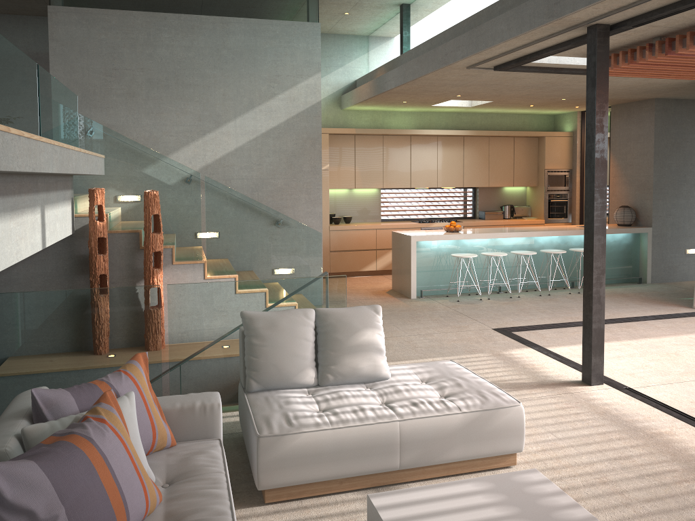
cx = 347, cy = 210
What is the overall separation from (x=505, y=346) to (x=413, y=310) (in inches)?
73.2

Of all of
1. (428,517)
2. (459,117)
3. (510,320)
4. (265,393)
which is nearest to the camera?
(428,517)

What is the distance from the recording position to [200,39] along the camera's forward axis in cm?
757

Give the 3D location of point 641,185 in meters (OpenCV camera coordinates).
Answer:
(4.80, -0.40, 9.78)

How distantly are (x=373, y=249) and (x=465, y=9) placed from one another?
182 inches

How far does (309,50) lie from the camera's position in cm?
795

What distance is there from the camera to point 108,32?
7.28 metres

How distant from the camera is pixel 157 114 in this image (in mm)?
7477

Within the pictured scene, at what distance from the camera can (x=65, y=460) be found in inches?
78.9

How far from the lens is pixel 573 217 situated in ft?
37.7

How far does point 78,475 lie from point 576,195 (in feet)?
35.5

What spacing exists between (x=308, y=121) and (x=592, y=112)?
159 inches

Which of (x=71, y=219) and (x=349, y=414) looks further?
(x=71, y=219)

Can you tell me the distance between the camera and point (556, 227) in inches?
381

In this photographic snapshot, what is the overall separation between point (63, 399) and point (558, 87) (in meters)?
7.45

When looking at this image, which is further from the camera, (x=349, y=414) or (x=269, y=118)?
(x=269, y=118)

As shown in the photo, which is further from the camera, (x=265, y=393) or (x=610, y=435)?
(x=610, y=435)

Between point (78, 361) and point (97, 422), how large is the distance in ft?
6.94

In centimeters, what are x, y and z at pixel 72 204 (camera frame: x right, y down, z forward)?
(-269, -6, 587)

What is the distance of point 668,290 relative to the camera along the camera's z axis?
9.07m

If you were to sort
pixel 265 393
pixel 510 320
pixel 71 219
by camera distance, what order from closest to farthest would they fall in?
pixel 265 393 → pixel 71 219 → pixel 510 320

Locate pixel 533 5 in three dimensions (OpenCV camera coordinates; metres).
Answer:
(1.53, -1.69, 4.95)

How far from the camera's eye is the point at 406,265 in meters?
8.65
